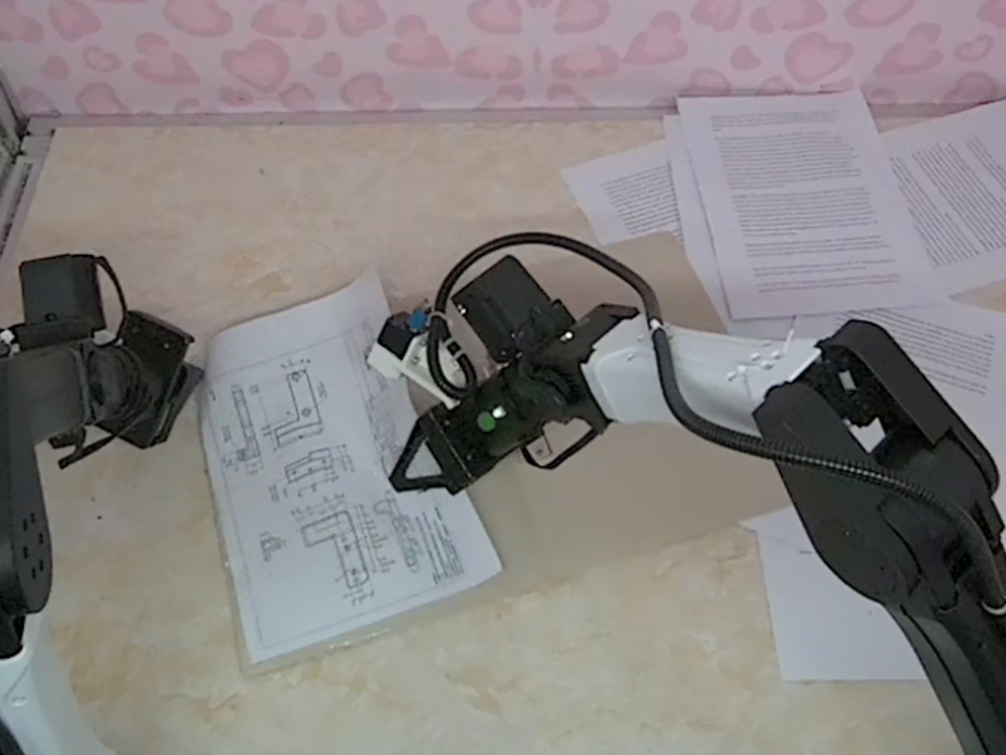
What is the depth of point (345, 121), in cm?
124.8
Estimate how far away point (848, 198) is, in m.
1.155
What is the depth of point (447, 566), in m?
0.910
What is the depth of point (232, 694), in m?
0.846
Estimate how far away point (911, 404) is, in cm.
60.7
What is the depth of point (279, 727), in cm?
83.4
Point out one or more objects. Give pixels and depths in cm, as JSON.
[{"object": "right printed text sheet", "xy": [997, 189], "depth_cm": 117.0}, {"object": "central printed text sheet", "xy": [804, 210], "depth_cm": 115.1}]
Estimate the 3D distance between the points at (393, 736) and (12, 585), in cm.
41.5
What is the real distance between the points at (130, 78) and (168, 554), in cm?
54.2
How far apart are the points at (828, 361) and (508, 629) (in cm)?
39.1
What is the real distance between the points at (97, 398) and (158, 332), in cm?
15.6
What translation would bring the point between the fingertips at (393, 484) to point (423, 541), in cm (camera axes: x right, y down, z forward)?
2.6, 4.1, -2.2
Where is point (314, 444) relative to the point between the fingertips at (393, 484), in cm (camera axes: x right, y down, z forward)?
-7.2, -2.8, 3.1
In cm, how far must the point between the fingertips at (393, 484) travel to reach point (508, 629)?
15.2
